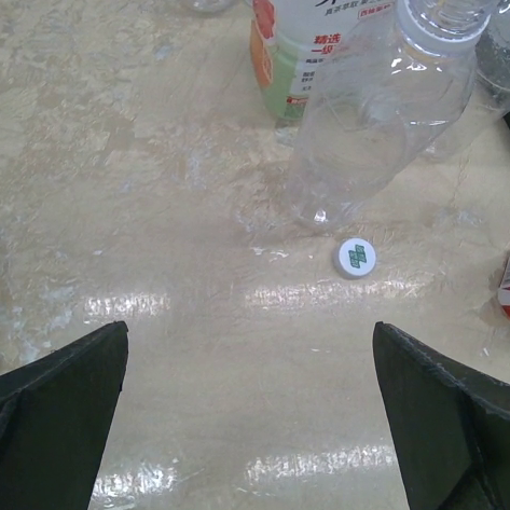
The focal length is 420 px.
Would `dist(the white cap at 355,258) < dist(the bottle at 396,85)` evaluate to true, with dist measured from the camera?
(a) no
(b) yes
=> a
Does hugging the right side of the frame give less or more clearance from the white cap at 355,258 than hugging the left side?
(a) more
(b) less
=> b
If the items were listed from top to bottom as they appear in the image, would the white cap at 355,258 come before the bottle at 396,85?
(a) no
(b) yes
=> a
